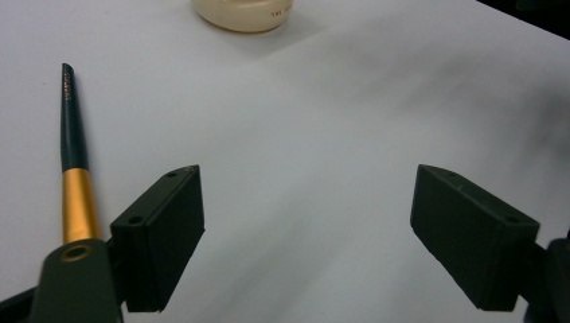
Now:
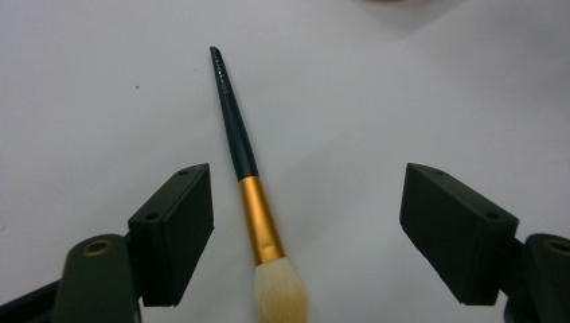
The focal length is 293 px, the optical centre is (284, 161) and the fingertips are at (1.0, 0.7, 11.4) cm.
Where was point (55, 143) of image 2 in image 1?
out of view
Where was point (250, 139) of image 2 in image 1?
[90, 139]
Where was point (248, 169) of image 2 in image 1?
[74, 163]
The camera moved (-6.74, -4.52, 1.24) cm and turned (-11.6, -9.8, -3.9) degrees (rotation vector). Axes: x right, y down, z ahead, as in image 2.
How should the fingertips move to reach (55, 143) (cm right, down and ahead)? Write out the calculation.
In image 1: out of view, so can't triangulate
Depth by eye ~ 17.3 cm
Right of the camera ~ -13.7 cm
Down from the camera ~ -1.1 cm
From the fingertips = (right, down, depth) - fingertips = (-13.7, -1.1, 17.3) - (1.0, 0.7, 11.4) = (-14.7, -1.8, 5.9) cm
Is that point where the fingertips would close? no
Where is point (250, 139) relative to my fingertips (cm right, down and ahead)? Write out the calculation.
In image 1: (90, 139)
Lens distortion: small
With the camera's turn undone = (90, 139) rotated by (11.6, 9.8, 3.9) degrees = (153, 71)
Shift in x = 153 - 250 = -97 px
Pixels from centre = 153 - 284 = -131 px
Depth = (focal length * move right - pixels from centre * move ahead) / shift = (293 * (-6.74) - (-131) * 1.24) / (-97) = (-1974.82 - (-162.44)) / (-97) = -1812.38 / (-97) = 18.7 cm
Right of the camera = (x - centre x) * depth / focal length = (250 - 284) * 18.7 / 293 = -2.2 cm
Down from the camera = (y - centre y) * depth / focal length = (139 - 161) * 18.7 / 293 = -1.4 cm
From the fingertips = (right, down, depth) - fingertips = (-2.2, -1.4, 18.7) - (1.0, 0.7, 11.4) = (-3.2, -2.1, 7.3) cm
Is that point where the fingertips would close? no
